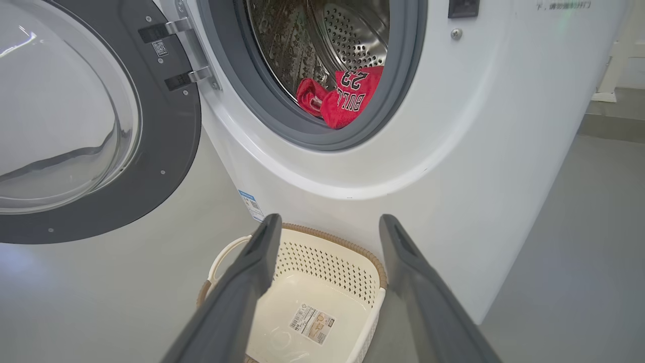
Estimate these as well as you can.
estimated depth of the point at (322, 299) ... 0.479 meters
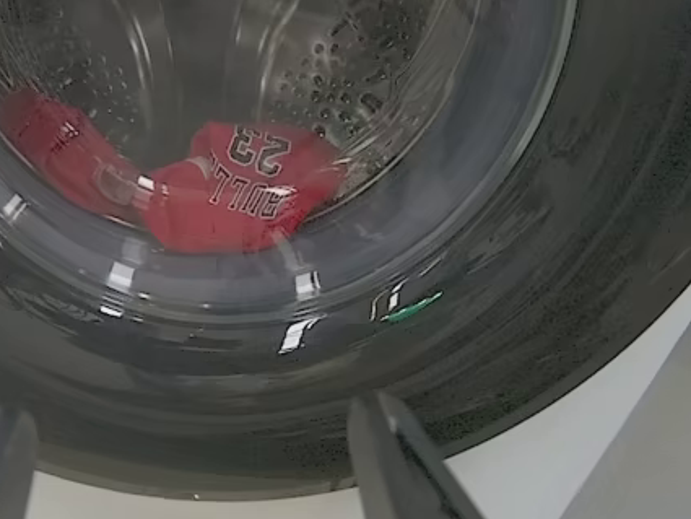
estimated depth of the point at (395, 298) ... 0.402 meters
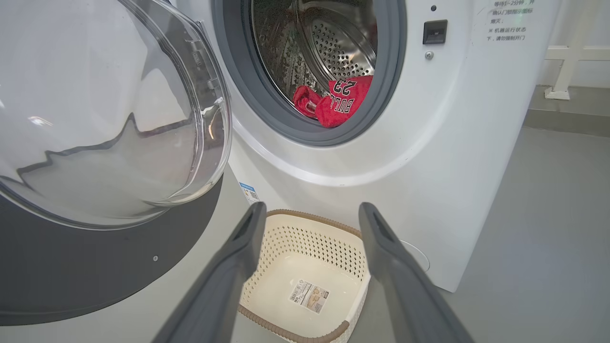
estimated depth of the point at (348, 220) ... 0.472 meters
